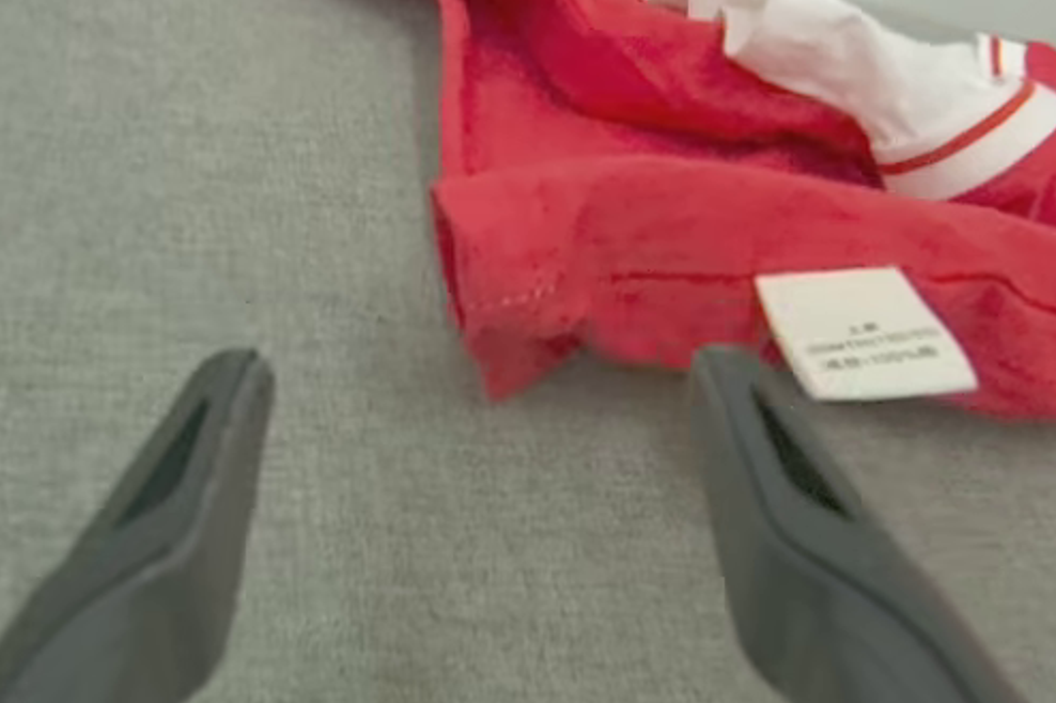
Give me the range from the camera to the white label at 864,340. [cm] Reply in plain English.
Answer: The range from the camera to the white label at 864,340 is 16.5 centimetres.
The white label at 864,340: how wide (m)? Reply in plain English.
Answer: The breadth of the white label at 864,340 is about 0.026 metres.
